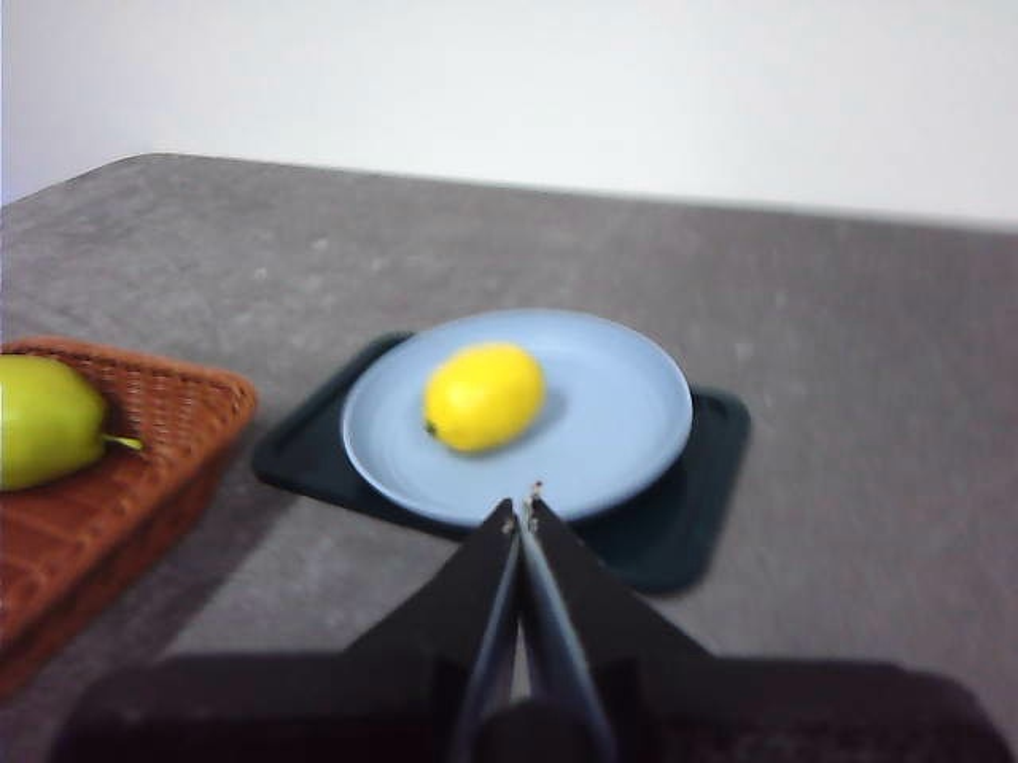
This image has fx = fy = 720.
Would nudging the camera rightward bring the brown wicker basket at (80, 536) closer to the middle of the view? no
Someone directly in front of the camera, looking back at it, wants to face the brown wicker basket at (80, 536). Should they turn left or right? right
